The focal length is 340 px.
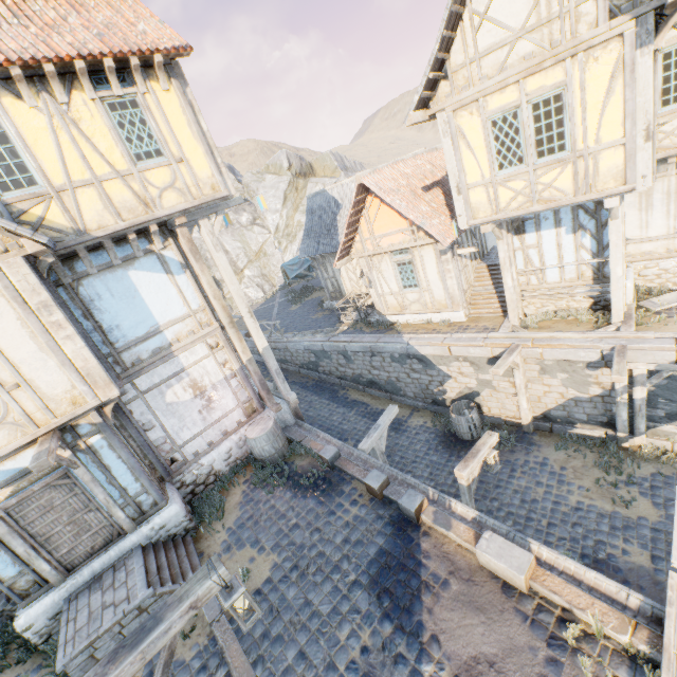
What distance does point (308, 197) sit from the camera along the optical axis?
799 inches

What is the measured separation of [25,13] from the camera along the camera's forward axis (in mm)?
6770

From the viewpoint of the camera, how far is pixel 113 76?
22.5ft

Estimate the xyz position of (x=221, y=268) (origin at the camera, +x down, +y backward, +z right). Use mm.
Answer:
(-1906, -9172, -3167)

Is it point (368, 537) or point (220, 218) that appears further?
point (220, 218)

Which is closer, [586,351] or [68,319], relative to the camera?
[68,319]

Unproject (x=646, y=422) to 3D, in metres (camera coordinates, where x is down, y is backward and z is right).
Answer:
(2.36, -9.52, 8.67)

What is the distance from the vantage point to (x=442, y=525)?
20.5 ft

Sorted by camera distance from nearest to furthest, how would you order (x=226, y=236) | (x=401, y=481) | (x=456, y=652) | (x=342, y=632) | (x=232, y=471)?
(x=456, y=652), (x=342, y=632), (x=401, y=481), (x=232, y=471), (x=226, y=236)

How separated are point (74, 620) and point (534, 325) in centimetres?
1370

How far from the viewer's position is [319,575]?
6.36m

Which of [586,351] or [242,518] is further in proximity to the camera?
[586,351]

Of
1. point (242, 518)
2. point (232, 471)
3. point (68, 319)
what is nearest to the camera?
point (68, 319)

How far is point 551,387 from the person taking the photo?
1066cm

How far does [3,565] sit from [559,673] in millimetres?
9549

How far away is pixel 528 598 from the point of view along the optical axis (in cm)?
499

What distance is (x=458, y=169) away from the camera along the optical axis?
9016mm

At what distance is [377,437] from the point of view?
30.0ft

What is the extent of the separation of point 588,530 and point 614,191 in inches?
318

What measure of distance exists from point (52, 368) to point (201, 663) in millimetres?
5877

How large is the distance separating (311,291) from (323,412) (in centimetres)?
1222

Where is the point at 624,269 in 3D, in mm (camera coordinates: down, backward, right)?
(-1925, -9406, 7951)

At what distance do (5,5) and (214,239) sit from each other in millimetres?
5596
